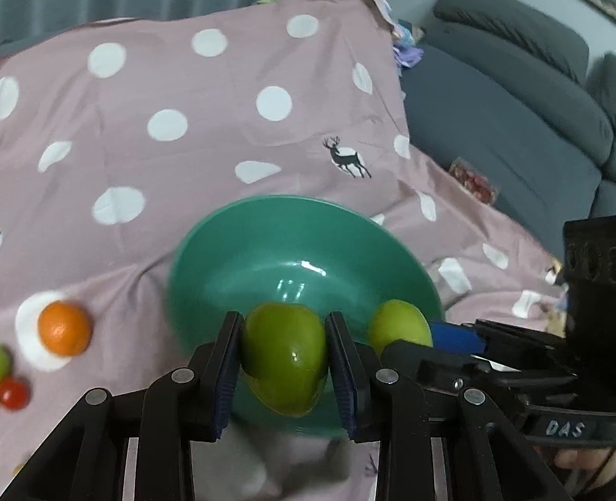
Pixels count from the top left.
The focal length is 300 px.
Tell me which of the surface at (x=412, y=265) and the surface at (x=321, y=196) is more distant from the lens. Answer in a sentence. Of the surface at (x=412, y=265) and the surface at (x=321, y=196), the camera is farther from the surface at (x=321, y=196).
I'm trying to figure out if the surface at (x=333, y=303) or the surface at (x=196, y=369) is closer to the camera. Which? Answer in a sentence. Of the surface at (x=333, y=303) and the surface at (x=196, y=369), the one in front from the camera's view is the surface at (x=196, y=369).
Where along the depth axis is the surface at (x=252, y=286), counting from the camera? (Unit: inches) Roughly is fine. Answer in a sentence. In camera coordinates, the surface at (x=252, y=286) has a depth of 11 in.
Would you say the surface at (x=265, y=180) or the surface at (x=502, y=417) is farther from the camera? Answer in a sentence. As for the surface at (x=265, y=180) and the surface at (x=502, y=417), the farther away is the surface at (x=265, y=180).
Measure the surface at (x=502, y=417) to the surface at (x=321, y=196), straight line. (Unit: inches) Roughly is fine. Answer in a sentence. The vector from the surface at (x=502, y=417) to the surface at (x=321, y=196) has a length of 15 in.
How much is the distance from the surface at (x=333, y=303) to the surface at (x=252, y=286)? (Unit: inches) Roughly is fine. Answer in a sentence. The surface at (x=333, y=303) and the surface at (x=252, y=286) are 3 in apart.
